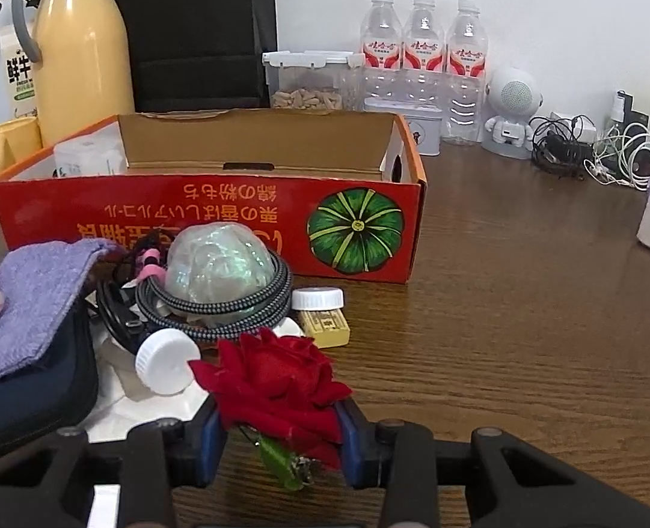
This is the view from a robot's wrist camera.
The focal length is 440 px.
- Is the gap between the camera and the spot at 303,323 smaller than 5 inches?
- No
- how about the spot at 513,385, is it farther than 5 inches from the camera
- Yes
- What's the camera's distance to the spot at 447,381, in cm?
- Somewhere near 22.1 centimetres.
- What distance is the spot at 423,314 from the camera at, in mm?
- That's 270 millimetres.
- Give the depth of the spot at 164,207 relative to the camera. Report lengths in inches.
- About 11.1 inches from the camera.
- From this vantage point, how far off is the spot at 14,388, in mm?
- It's about 151 millimetres away.
